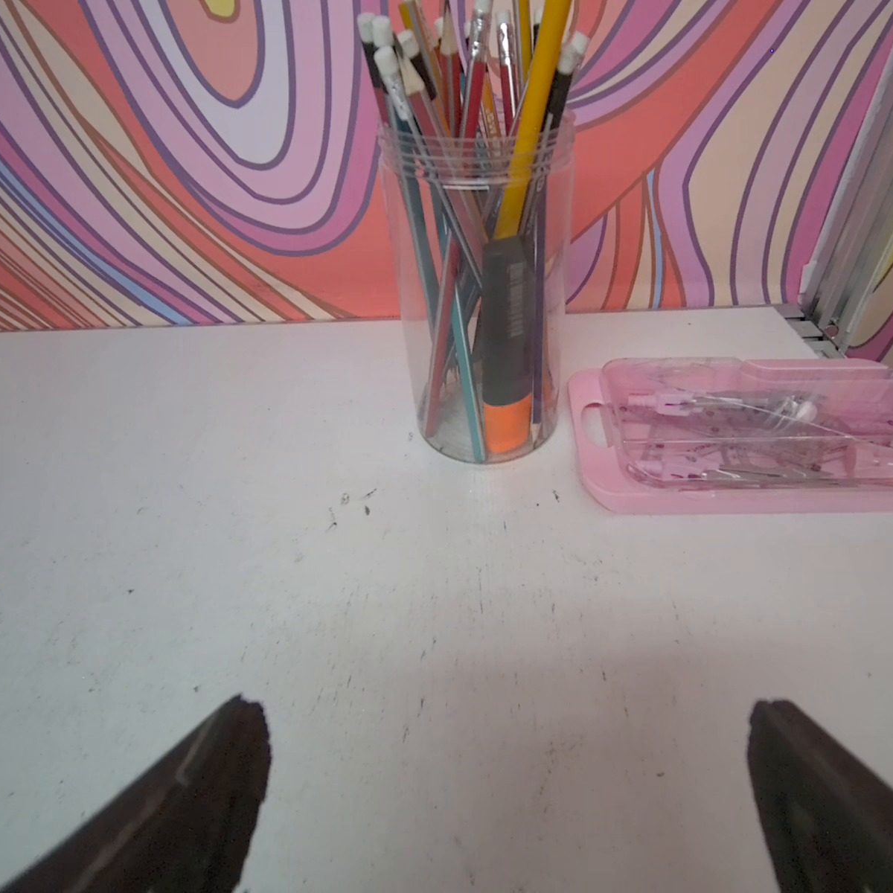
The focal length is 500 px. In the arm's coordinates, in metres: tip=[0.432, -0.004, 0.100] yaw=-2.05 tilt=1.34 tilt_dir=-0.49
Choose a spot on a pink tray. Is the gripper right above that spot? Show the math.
Pink tray: at (778, 432)
Where the gripper would land: (512, 873)
Error right in the picture ~ 0.154 m
Error up in the picture ~ 0.190 m
Picture right, in the arm's axes = (cos(yaw), sin(yaw)) = (cos(-2.05), sin(-2.05)) = (-0.461, -0.887)
Picture up, in the arm's axes = (-sin(yaw), cos(yaw)) = (0.887, -0.461)
Move = error right * picture right + error up * picture up = 0.154 * (-0.461, -0.887) + 0.190 * (0.887, -0.461) = (0.098, -0.224) m
New position = tip + move = (0.432, -0.004) + (0.098, -0.224) = (0.530, -0.228) m
Length of the move = sqrt(0.098**2 + (-0.224)**2) = 0.244 m
Lined up (within 0.02 m)? 0.244 >= 0.02, so no
